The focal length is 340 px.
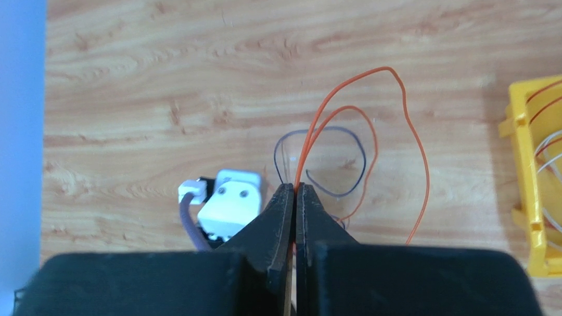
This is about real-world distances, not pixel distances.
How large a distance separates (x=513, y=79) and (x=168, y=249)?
0.51m

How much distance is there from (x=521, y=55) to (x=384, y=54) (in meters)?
0.14

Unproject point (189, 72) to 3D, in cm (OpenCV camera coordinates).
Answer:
(-14.0, -13.1, 51.9)

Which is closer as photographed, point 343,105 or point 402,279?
point 402,279

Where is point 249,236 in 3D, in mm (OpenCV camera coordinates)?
(-8, 21, 89)

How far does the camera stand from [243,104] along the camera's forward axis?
47.8 centimetres

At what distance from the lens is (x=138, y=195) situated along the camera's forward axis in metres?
0.55

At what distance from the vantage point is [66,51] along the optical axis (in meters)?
0.64

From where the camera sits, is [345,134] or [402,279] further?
[345,134]

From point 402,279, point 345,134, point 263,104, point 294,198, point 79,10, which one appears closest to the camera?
point 402,279

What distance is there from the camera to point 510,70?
34.4 cm

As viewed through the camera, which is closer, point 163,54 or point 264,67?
point 264,67

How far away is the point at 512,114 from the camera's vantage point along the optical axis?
28.1 cm

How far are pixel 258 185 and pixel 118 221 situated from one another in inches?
15.47

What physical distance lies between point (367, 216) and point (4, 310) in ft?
2.26

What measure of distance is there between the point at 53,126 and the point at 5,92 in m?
0.10

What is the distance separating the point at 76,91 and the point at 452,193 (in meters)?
0.64

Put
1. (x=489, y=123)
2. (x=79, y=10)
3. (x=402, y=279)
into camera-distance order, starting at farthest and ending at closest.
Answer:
(x=79, y=10) > (x=489, y=123) > (x=402, y=279)

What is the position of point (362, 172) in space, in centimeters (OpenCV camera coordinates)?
(10.0, 1.8, 40.6)

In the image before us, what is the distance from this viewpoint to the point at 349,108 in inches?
16.33

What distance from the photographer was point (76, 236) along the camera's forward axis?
24.10 inches

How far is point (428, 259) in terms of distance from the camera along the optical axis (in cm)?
3.3

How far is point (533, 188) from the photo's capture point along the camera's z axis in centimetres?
26.9
